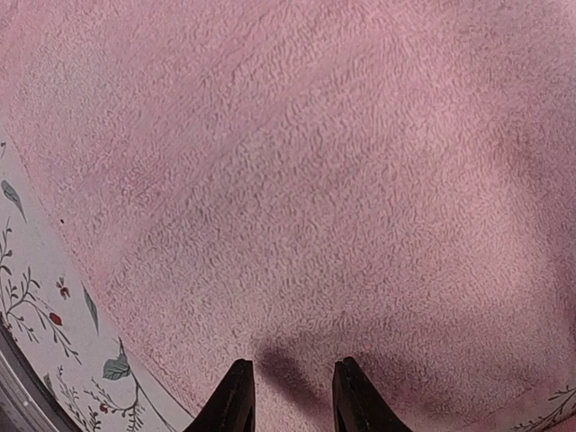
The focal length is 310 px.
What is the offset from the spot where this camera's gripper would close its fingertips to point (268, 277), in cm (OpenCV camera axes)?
(-0.8, -3.2, 0.2)

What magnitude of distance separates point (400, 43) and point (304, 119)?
0.037 meters

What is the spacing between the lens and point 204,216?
0.312 ft

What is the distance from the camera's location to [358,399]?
0.067m

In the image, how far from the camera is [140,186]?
0.320ft

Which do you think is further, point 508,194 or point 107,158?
point 107,158

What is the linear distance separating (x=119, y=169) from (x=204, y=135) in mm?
37

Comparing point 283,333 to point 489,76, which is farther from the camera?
point 283,333

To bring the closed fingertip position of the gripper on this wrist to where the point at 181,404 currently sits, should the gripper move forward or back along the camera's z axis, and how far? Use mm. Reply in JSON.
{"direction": "forward", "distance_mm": 22}

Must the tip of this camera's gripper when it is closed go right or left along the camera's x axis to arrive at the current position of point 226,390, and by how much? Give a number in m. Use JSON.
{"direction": "left", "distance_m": 0.018}

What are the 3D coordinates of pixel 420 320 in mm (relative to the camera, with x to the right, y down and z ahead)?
(42, 34, 89)

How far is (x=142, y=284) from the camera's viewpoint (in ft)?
0.346

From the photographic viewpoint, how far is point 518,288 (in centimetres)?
8.1

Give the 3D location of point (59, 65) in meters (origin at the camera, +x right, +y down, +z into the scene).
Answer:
(-0.099, -0.064, 0.096)

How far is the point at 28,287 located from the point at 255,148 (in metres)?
0.152

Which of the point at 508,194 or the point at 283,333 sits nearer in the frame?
the point at 508,194

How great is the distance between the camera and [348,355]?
0.314 feet

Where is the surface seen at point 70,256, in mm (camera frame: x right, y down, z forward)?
(-97, 18, 111)

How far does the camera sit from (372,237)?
0.087m

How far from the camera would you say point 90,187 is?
10.2 cm

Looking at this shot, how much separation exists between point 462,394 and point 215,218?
0.113 meters

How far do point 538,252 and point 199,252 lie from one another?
0.114m

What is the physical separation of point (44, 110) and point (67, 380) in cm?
15.4

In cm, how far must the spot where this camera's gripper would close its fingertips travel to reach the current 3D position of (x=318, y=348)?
1.1

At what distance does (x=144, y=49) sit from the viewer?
0.290 ft
